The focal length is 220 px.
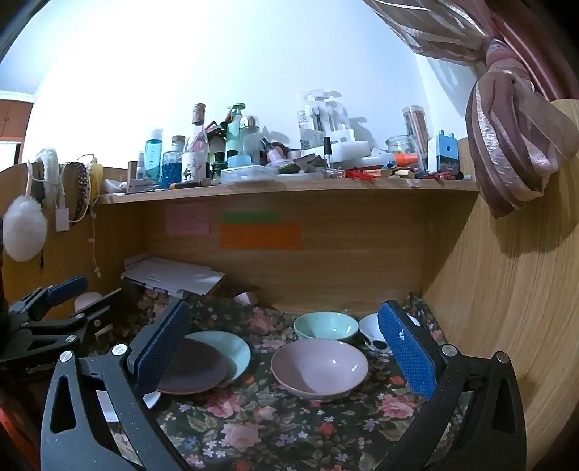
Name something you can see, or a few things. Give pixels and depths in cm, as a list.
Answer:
- pink bowl (318, 367): 36.7 cm

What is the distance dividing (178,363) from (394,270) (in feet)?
1.774

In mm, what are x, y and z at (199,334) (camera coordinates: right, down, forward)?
(-198, 221, 467)

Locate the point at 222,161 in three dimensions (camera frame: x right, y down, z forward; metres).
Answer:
(-0.110, -0.143, 0.376)

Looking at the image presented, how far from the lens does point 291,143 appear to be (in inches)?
20.32

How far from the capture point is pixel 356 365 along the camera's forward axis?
1.076 ft

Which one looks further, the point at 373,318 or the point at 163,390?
the point at 373,318

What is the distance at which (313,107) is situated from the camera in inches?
16.99

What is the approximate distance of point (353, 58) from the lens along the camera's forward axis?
1.454 ft

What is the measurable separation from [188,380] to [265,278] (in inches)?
12.48

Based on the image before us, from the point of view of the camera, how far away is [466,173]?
0.921 ft

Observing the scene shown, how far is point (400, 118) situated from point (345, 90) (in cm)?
15.9

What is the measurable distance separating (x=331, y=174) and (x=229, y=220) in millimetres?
331

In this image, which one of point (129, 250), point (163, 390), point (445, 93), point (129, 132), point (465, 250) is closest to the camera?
point (163, 390)

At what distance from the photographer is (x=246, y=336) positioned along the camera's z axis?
0.492 m

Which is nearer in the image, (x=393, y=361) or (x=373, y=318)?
(x=393, y=361)

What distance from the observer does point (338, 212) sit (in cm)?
51.2

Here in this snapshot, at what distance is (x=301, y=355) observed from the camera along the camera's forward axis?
1.253 feet
